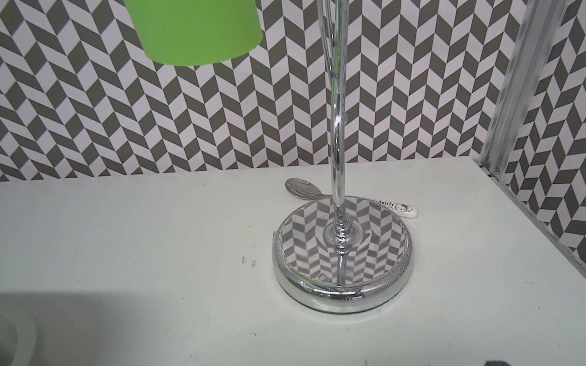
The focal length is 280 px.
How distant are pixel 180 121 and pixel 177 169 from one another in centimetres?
7.5

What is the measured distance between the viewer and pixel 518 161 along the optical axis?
16.43 inches

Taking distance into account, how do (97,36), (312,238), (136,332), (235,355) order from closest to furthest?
(235,355) < (136,332) < (312,238) < (97,36)

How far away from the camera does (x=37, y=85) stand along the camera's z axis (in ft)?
1.36

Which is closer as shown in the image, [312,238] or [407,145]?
[312,238]

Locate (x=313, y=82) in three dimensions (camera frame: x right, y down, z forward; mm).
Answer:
(32, -132, 409)

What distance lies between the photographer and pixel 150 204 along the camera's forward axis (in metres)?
0.38

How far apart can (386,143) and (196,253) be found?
320 mm

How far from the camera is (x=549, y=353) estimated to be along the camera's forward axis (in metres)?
0.19

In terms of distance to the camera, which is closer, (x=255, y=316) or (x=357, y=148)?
(x=255, y=316)

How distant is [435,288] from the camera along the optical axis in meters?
0.25

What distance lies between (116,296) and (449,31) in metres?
0.49

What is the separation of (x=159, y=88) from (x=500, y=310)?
18.50 inches

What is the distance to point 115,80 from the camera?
0.41 meters

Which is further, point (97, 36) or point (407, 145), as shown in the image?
point (407, 145)

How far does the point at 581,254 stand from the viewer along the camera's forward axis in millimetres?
309

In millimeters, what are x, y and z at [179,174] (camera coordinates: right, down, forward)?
(-169, -10, 442)

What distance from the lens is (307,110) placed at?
1.393ft

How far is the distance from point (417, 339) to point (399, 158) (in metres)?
0.30

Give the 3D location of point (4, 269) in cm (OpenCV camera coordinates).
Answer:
(-29.1, 8.4, 30.4)

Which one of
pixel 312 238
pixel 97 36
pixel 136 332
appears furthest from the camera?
pixel 97 36

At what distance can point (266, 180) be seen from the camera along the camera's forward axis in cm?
41.5

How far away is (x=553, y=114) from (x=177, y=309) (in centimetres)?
51.0
